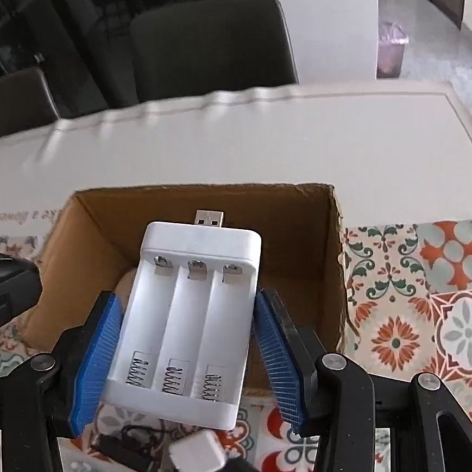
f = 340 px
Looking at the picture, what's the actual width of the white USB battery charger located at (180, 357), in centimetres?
My estimate is 4.5 cm.
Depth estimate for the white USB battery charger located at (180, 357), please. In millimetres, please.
Its depth is about 108 mm.
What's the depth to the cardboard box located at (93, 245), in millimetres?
That's 336 mm.
